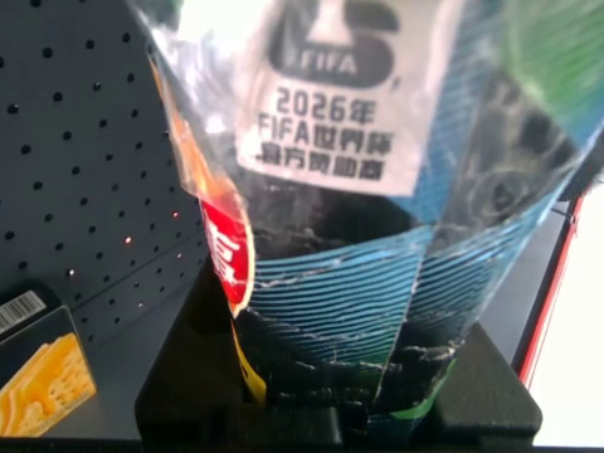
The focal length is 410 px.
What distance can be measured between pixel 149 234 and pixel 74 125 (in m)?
0.11

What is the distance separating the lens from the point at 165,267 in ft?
1.16

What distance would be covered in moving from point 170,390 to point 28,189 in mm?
230

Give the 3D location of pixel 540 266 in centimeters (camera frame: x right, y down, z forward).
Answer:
(29.2, 4.9, 52.6)

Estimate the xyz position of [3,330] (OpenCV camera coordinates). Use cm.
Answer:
(-17.6, 6.1, 23.2)

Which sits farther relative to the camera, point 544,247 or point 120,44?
point 544,247

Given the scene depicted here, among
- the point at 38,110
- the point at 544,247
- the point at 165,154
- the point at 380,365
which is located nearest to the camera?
the point at 380,365

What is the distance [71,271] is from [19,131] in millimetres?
104

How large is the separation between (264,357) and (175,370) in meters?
0.02

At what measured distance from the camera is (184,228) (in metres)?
0.36

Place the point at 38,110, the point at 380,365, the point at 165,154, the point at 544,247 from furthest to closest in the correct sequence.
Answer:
the point at 544,247 > the point at 165,154 > the point at 38,110 > the point at 380,365

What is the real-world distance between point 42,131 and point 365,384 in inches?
9.84

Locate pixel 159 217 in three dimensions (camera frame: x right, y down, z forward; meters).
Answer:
(-0.117, -0.008, 0.331)

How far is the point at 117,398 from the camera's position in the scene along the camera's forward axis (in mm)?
301

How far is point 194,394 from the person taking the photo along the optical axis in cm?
6.9

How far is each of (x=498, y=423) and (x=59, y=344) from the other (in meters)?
0.28

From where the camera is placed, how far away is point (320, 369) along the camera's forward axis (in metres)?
0.06

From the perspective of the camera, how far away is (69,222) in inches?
10.68

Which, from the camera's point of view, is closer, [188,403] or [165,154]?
[188,403]

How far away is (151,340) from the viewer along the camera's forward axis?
13.47 inches

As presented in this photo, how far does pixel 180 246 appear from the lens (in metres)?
0.36

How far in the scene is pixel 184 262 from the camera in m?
0.37

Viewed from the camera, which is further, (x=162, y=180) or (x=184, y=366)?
(x=162, y=180)
